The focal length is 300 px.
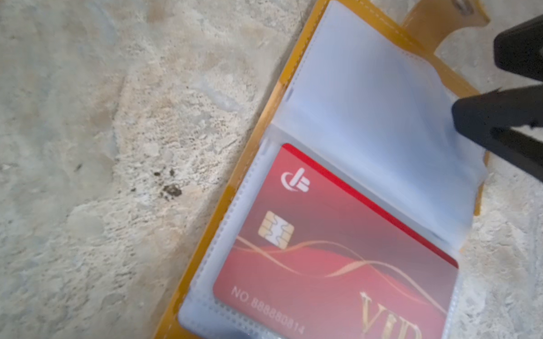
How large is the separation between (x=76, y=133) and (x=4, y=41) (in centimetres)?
3.5

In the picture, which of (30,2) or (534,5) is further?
(534,5)

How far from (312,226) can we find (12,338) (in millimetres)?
94

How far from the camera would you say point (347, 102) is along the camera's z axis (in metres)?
0.130

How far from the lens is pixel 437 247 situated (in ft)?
0.409

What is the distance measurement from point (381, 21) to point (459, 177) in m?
0.076

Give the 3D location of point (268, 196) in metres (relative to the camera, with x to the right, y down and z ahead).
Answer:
(-0.002, 0.009, 0.102)

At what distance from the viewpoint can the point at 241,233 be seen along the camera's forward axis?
0.097m

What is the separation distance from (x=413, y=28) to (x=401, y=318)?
119mm

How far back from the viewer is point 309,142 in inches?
4.67

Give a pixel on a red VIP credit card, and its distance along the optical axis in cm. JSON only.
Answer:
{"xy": [334, 272], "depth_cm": 10.5}

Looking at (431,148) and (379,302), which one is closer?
(379,302)

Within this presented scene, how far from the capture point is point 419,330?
0.371 feet

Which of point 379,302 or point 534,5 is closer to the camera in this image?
point 379,302

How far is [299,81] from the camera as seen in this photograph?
125mm

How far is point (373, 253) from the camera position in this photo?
11.2 centimetres

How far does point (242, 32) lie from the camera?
12.6 cm

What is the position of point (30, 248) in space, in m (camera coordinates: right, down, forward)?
(-0.071, 0.022, 0.084)
